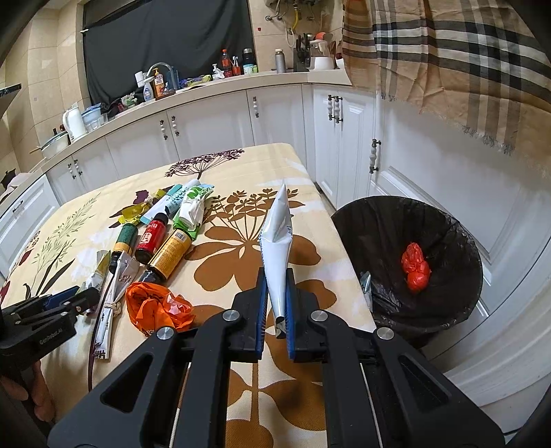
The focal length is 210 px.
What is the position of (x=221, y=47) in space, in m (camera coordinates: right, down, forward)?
(-0.420, -1.319, 1.164)

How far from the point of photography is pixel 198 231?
0.751 ft

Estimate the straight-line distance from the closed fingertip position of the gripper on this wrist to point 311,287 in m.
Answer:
0.04

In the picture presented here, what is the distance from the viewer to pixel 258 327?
7.7cm

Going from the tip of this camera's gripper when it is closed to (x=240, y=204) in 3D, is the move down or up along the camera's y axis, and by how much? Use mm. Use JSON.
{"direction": "up", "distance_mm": 58}

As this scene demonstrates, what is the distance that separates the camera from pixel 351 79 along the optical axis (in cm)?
44.8

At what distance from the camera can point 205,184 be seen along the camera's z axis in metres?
0.31

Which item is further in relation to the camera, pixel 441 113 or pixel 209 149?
pixel 209 149

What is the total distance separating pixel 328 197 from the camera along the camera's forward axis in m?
1.19

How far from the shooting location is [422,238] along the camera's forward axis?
0.35 m

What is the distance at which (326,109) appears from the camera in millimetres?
876

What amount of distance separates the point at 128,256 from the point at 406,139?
2.031 feet

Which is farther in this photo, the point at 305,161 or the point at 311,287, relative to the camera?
the point at 305,161

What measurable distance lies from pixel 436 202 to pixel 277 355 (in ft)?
1.62

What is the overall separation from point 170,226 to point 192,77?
5.210ft

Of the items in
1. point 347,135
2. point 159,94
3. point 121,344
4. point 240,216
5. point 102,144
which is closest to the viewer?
point 121,344

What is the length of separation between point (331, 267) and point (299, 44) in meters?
1.51

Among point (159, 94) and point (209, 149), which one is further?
point (159, 94)

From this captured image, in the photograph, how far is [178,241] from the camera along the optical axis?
0.622ft

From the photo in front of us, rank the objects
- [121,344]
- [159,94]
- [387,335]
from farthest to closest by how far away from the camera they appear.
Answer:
[159,94] → [121,344] → [387,335]

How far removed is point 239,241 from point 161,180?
0.27 metres

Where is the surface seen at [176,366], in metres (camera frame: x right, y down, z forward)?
(-0.037, 0.053, 0.058)

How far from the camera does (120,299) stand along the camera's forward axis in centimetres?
15.7

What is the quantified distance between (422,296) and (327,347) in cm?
34.7

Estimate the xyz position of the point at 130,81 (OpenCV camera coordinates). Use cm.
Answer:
(-117.6, -113.2, 111.2)

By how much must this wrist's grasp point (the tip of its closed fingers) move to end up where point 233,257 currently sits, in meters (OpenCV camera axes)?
(-0.041, -0.004, 0.063)

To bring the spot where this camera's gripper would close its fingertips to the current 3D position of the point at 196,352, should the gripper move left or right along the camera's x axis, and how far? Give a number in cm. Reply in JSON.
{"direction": "left", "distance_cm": 2.8}
